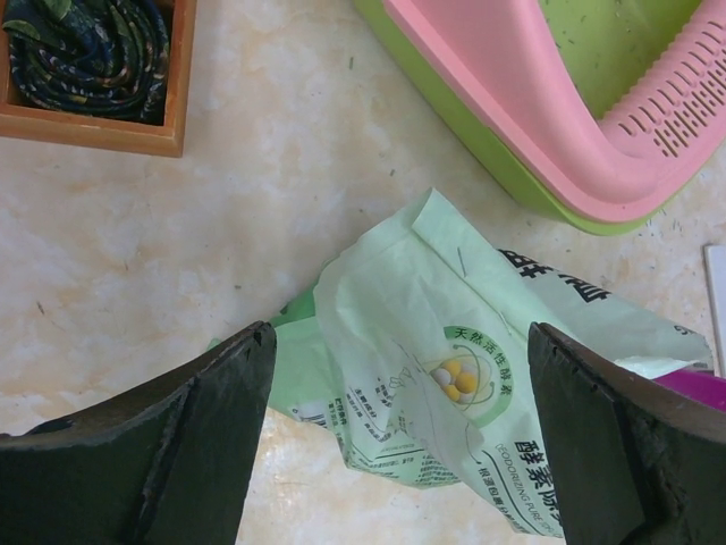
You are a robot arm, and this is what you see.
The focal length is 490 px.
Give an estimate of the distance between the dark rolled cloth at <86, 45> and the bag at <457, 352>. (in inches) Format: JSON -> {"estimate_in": 10.3}
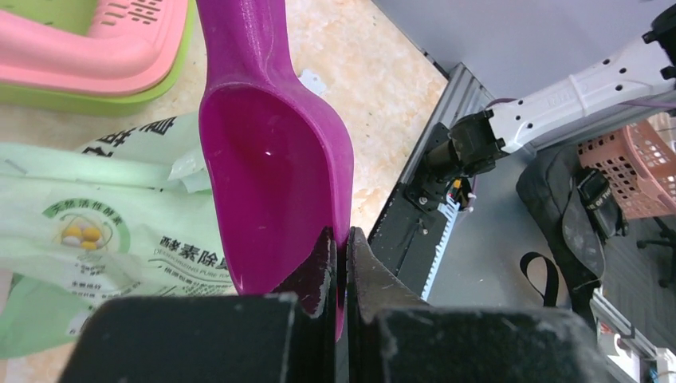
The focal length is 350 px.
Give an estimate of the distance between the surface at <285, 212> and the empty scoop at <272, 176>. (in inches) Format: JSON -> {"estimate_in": 0.7}
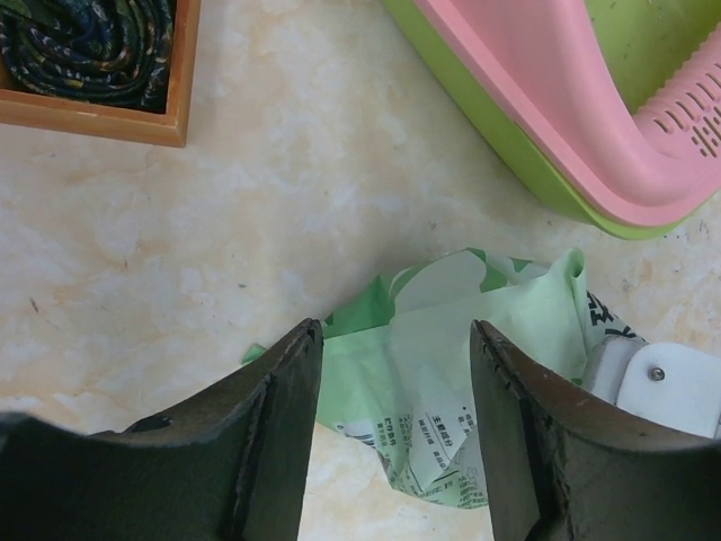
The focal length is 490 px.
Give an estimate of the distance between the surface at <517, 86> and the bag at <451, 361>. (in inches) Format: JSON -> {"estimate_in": 6.6}
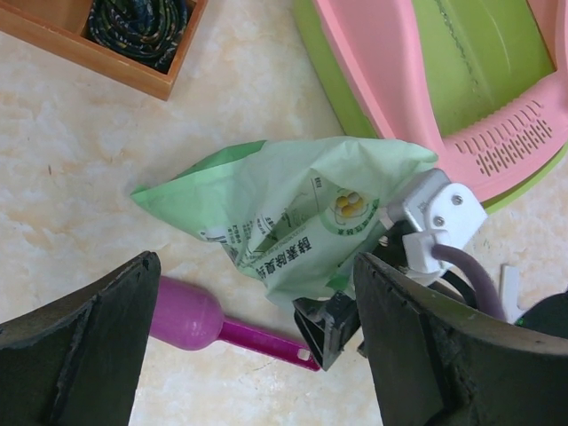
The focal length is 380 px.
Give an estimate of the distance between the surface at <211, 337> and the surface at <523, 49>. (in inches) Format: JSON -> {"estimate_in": 20.0}
